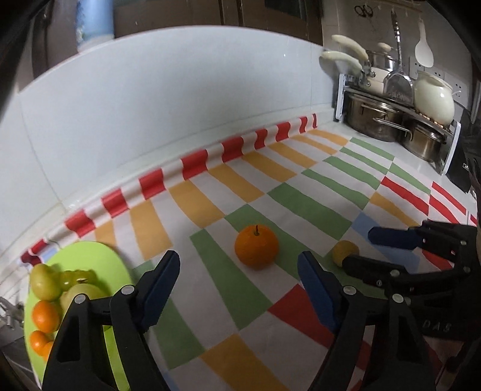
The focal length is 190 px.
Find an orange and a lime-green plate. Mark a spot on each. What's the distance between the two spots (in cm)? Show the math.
Orange: pixel (256, 246), depth ≈ 15.3 cm
Lime-green plate: pixel (116, 273), depth ≈ 14.7 cm
Offset in the image plane ≈ 14.2 cm
Depth offset = 15.3 - 14.7 = 0.6 cm
Straight-line distance = sqrt(offset in the image plane^2 + depth offset^2) = sqrt(14.2^2 + 0.6^2) = 14.2 cm
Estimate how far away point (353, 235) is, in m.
0.18
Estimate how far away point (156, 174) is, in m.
0.25
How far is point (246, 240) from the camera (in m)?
0.16
